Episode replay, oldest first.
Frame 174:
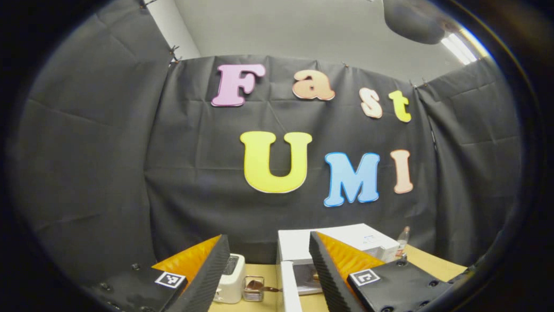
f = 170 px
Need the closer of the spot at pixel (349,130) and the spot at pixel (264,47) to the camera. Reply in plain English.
Depth-wise, of the spot at pixel (349,130) and the spot at pixel (264,47), the nearer is the spot at pixel (349,130).
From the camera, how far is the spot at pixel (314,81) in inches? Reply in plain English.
The depth at the spot at pixel (314,81) is 37.7 in.
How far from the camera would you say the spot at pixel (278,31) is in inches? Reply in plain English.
The spot at pixel (278,31) has a depth from the camera of 67.1 in.
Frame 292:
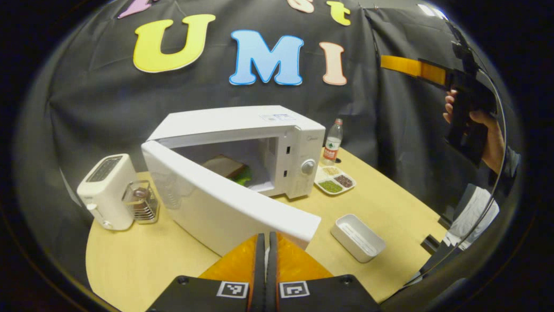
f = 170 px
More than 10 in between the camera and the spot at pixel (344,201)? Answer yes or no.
Yes.
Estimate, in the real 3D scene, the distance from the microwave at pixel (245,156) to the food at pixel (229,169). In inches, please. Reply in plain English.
The distance separating the microwave at pixel (245,156) and the food at pixel (229,169) is roughly 3.5 in.
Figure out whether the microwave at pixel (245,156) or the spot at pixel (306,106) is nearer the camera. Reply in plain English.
Between the spot at pixel (306,106) and the microwave at pixel (245,156), the one closer to the camera is the microwave at pixel (245,156).
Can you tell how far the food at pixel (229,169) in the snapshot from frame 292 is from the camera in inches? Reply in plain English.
From where the picture was taken, the food at pixel (229,169) in the snapshot from frame 292 is about 21.5 in away.
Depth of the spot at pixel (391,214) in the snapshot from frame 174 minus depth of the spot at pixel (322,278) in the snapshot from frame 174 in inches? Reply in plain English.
Relative to the camera, the spot at pixel (391,214) in the snapshot from frame 174 is deeper than the spot at pixel (322,278) in the snapshot from frame 174 by 29.7 in.
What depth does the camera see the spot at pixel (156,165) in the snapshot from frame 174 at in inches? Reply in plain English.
The camera is separated from the spot at pixel (156,165) in the snapshot from frame 174 by 27.7 in.
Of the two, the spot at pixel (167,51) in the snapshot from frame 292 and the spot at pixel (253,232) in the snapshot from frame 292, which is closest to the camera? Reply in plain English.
Between the spot at pixel (167,51) in the snapshot from frame 292 and the spot at pixel (253,232) in the snapshot from frame 292, the one that comes first in depth is the spot at pixel (253,232) in the snapshot from frame 292.
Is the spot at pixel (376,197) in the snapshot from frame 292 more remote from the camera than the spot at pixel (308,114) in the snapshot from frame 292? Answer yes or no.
No.
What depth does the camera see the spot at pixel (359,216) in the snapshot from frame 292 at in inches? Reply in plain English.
The image puts the spot at pixel (359,216) in the snapshot from frame 292 at a depth of 18.8 in.
